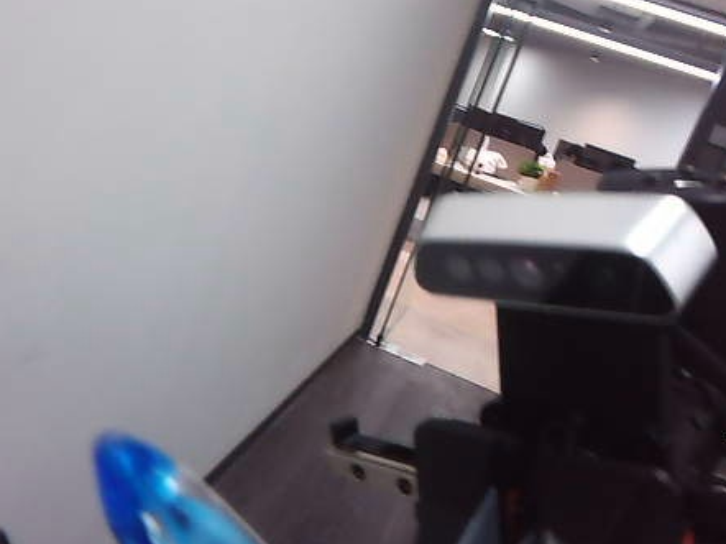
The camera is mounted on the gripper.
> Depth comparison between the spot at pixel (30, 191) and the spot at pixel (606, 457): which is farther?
The spot at pixel (30, 191)
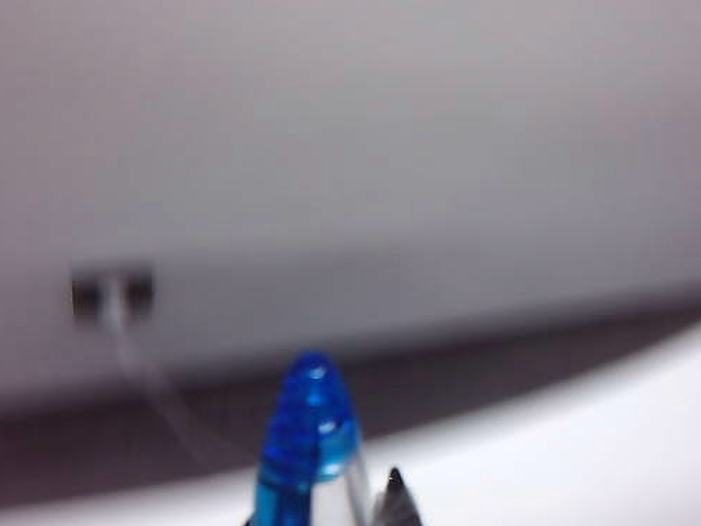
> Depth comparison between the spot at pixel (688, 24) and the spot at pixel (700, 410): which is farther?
The spot at pixel (688, 24)
